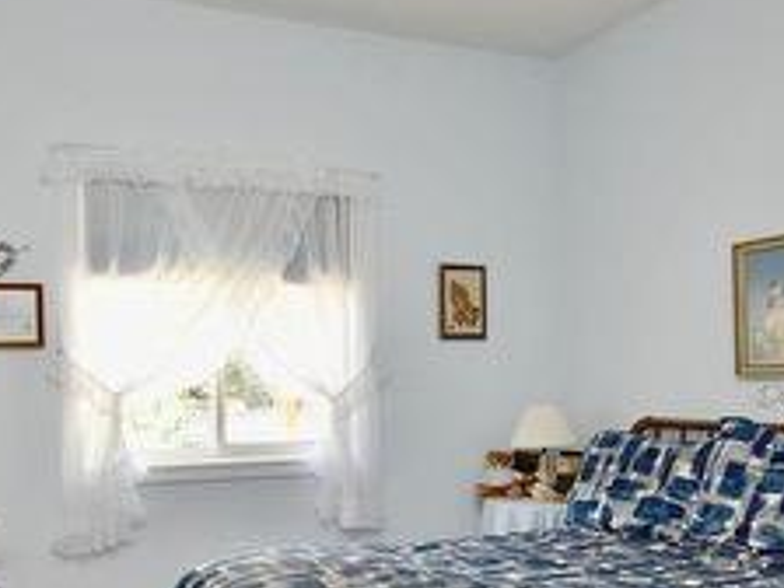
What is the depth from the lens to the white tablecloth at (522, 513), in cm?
377.8
